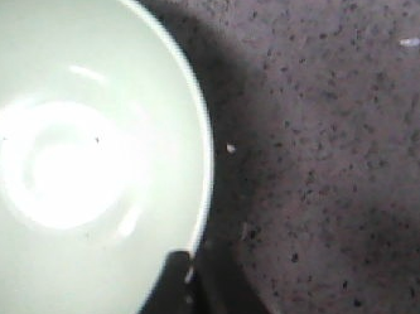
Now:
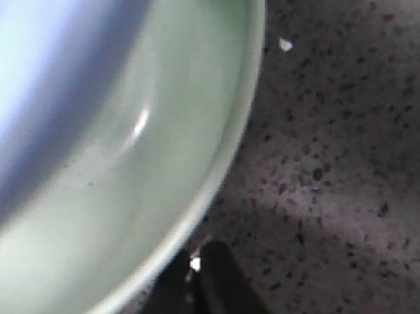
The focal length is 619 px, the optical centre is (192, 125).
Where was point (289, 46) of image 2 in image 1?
[233, 149]
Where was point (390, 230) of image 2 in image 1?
[298, 274]
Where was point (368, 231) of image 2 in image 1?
[284, 275]
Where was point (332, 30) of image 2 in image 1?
[260, 141]
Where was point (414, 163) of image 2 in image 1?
[313, 230]
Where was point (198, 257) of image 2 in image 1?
on the gripper
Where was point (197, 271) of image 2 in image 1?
on the gripper
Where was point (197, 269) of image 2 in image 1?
on the gripper
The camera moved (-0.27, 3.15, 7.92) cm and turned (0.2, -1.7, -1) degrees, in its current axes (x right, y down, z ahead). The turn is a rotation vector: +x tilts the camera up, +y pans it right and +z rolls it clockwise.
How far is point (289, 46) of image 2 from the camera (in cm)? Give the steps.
Same point in image 1: (233, 149)
Lens distortion: small
Corrected for the turn = (233, 149) rotated by (-0.2, 1.7, 1) degrees = (251, 152)
Parallax in y = 152 - 46 = 106 px
Pixels from centre = 152 - 125 = 27 px
Depth = (focal length * move down - pixels from centre * move ahead) / parallax = (619 * 3.15 - 27 * 7.92) / 106 = (1949.85 - 213.84) / 106 = 1736.01 / 106 = 16.4 cm
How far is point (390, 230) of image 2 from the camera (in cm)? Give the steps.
Same point in image 1: (298, 274)
Lens distortion: small
Corrected for the turn = (298, 274) rotated by (-0.2, 1.7, 1) degrees = (314, 279)
Parallax in x = 314 - 390 = -76 px
Pixels from centre = 314 - 192 = 122 px
Depth = (focal length * move right - pixels from centre * move ahead) / parallax = (619 * (-0.27) - 122 * 7.92) / (-76) = (-167.13 - 966.24) / (-76) = -1133.37 / (-76) = 14.9 cm
